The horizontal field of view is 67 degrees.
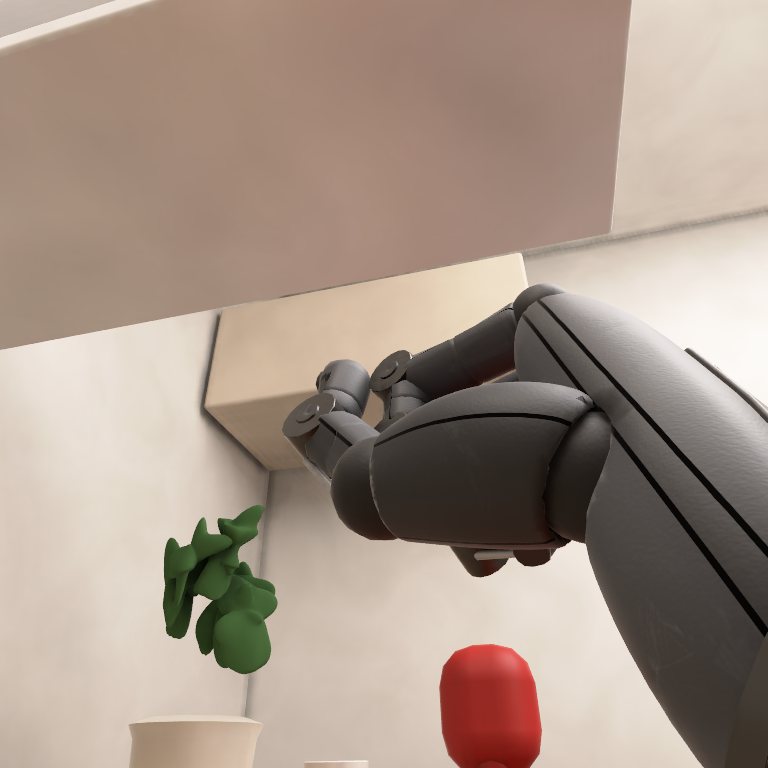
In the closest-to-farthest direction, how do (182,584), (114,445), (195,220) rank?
(195,220), (182,584), (114,445)

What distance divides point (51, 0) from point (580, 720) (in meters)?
2.197

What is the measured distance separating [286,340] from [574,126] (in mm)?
1582

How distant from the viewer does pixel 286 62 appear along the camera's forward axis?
2.090ft

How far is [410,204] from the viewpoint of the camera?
0.802 m

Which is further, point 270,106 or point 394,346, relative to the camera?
point 394,346

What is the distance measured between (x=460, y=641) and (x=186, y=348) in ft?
4.687

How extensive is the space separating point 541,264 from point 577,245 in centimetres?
20.0

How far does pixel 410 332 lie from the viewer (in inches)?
80.12

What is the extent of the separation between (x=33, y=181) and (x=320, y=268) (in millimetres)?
397

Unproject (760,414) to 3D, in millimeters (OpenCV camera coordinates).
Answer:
(48, 4, 74)

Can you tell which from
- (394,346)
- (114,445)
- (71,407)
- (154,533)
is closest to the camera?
(71,407)

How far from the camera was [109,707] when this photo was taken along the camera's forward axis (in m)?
1.474

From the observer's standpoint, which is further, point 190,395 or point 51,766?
point 190,395

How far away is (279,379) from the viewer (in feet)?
6.803

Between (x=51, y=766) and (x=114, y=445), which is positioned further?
(x=114, y=445)

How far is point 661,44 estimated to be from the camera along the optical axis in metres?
2.056

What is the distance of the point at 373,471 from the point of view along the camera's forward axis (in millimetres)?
97

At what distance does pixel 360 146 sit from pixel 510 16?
21.9 centimetres

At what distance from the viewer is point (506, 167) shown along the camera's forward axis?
75.4 centimetres

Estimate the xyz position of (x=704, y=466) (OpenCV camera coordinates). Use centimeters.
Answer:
(3.6, 0.9, 6.5)

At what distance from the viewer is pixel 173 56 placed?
24.80 inches

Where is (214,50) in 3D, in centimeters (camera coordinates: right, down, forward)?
(-18.2, -35.9, 62.5)
